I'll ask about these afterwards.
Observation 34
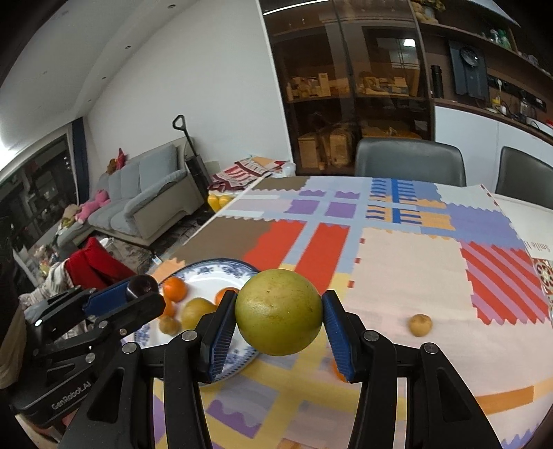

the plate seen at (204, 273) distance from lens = 0.335 m
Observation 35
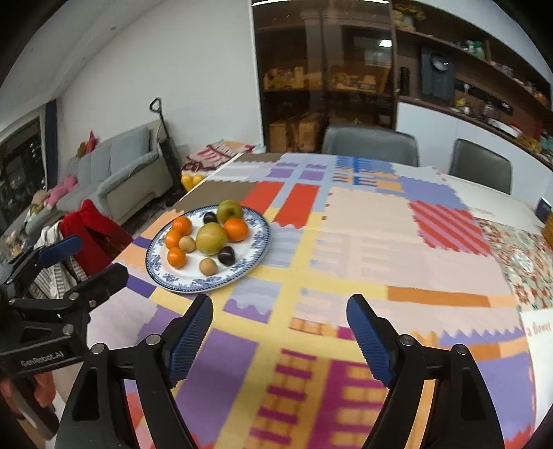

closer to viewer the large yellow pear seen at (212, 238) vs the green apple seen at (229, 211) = the large yellow pear
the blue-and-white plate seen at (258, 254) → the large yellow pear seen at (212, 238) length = 0.070 m
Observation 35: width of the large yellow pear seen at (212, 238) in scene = 0.049 m
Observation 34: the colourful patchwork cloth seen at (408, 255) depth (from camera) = 0.290 m
